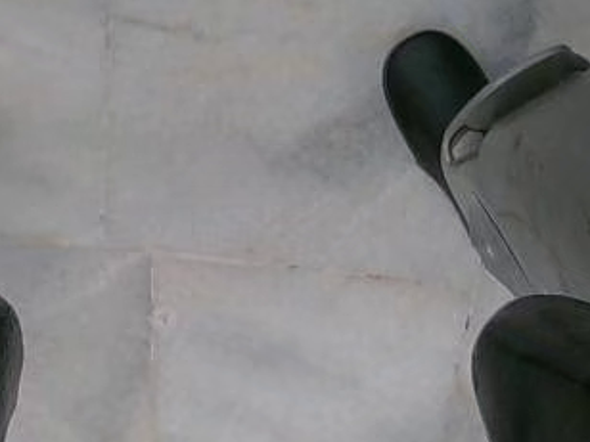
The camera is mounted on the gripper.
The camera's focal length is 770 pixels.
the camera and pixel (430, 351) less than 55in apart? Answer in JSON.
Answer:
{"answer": true}
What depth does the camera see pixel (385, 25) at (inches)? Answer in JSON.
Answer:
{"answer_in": 23}
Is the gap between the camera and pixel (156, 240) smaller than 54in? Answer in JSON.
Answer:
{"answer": true}
